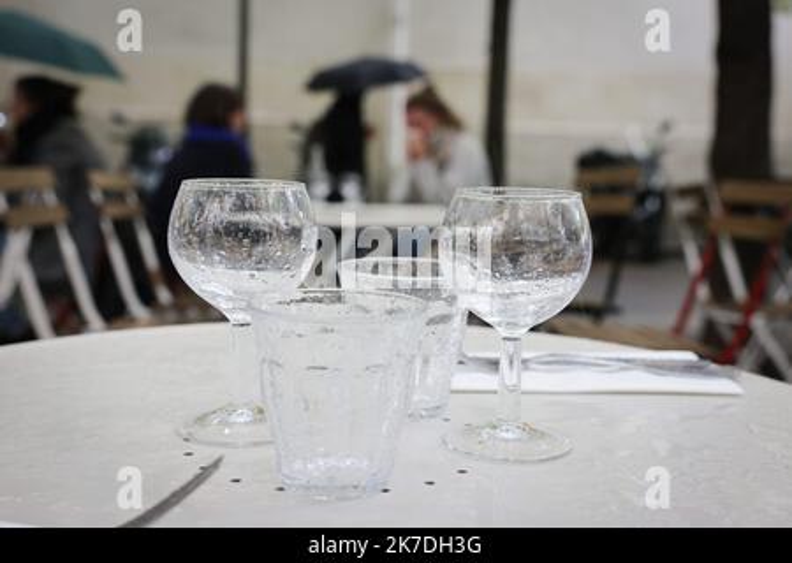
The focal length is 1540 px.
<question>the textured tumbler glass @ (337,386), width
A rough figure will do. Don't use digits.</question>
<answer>seven centimetres</answer>
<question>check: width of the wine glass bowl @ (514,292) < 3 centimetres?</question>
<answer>no</answer>
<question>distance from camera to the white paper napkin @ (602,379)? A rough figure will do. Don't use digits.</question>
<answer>eighty-nine centimetres</answer>
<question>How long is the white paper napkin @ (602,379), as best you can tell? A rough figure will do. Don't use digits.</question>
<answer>sixteen centimetres</answer>
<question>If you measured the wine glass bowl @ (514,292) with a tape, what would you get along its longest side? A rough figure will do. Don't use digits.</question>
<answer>fourteen centimetres</answer>
